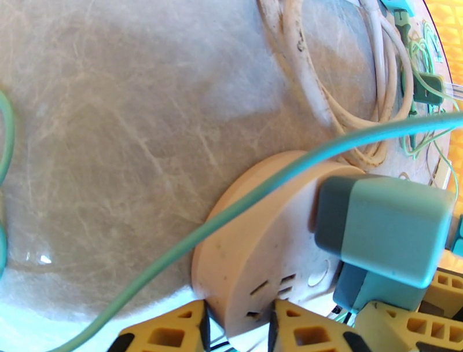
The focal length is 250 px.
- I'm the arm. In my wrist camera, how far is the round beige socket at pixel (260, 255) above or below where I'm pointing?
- 3.0 cm up
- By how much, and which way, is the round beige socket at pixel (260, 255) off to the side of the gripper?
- 0.6 cm to the right
